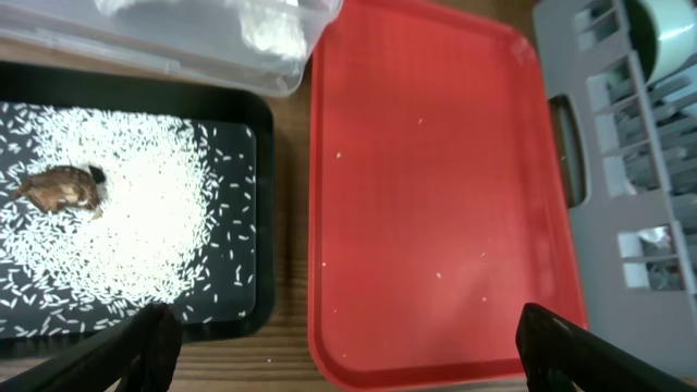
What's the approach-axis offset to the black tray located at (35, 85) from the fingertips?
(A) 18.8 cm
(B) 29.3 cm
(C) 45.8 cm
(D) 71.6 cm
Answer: (A) 18.8 cm
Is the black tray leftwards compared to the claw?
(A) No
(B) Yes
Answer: (B) Yes
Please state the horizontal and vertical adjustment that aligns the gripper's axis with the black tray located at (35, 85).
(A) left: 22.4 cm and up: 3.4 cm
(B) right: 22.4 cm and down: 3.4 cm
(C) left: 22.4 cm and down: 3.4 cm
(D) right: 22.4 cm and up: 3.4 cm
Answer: (A) left: 22.4 cm and up: 3.4 cm
